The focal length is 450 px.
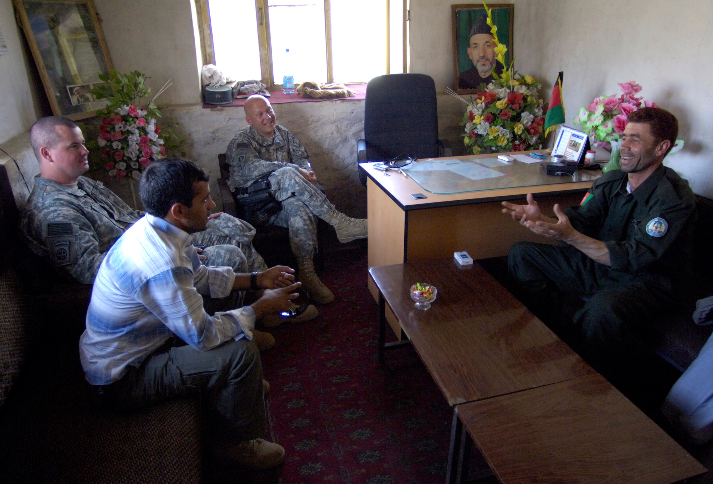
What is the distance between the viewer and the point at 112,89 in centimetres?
270

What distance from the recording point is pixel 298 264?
8.95 feet

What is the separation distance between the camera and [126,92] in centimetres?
269

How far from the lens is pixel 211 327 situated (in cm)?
139

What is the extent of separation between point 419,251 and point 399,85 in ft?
4.98

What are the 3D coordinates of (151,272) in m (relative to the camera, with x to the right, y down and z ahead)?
(-0.57, 0.08, 1.26)

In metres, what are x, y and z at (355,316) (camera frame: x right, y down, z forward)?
(0.00, 0.41, 2.50)

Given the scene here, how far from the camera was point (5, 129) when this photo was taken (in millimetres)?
2113

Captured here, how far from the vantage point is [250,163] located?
2.80 m

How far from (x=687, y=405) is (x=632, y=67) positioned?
77.5 inches

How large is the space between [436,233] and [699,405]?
1.13 m

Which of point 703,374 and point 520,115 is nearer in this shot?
point 703,374

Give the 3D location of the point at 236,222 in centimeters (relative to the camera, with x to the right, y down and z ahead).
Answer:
(-65, -11, 247)

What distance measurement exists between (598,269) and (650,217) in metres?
0.32

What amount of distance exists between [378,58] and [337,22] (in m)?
0.44

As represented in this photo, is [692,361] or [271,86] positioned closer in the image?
[692,361]

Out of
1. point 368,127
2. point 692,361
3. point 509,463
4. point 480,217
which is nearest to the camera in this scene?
point 509,463

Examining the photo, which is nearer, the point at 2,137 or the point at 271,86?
the point at 2,137

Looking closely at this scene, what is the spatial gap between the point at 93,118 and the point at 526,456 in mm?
3038

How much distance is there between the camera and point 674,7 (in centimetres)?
229

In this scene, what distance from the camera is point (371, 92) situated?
3.12 meters

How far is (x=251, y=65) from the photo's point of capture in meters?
3.54

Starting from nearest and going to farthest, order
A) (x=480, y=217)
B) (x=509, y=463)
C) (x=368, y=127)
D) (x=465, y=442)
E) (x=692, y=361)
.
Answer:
(x=509, y=463) → (x=465, y=442) → (x=692, y=361) → (x=480, y=217) → (x=368, y=127)
